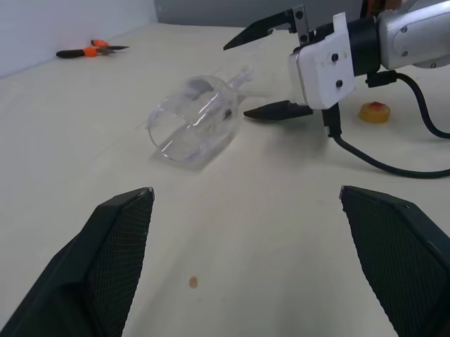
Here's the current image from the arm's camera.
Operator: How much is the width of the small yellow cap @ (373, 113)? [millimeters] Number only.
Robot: 31
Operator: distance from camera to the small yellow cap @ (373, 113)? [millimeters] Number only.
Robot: 312
